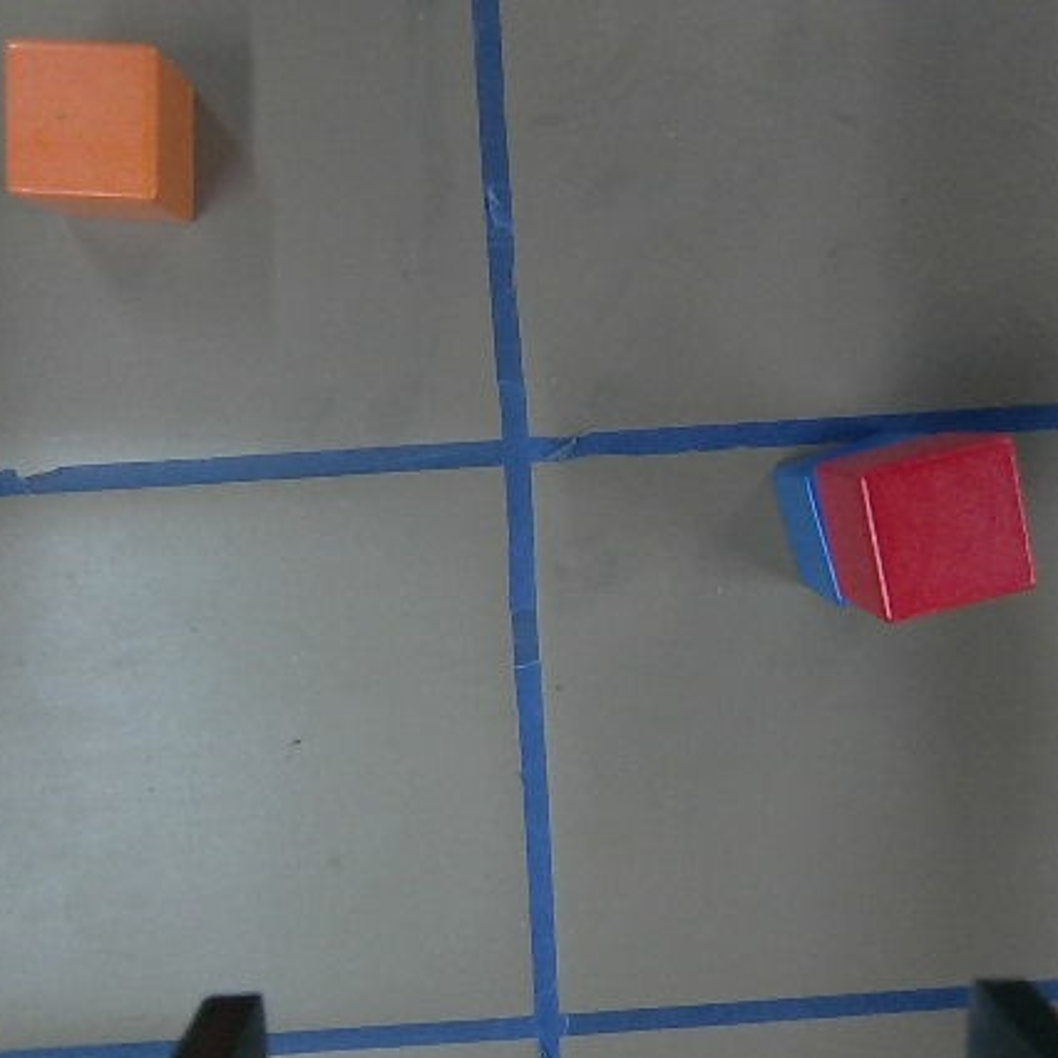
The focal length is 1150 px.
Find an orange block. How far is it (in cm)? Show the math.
Position in the image: (98, 110)
Edges: (8, 130), (192, 130)
Apparent size = 192 - 8 = 184 px
Physical size ≈ 6.0 cm
Distance from the camera = focal length · physical size / apparent size = 1150 · 6.0 / 184 = 37.5 cm
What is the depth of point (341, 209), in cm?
42.2
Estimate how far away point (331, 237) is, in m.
0.42
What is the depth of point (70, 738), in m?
0.45
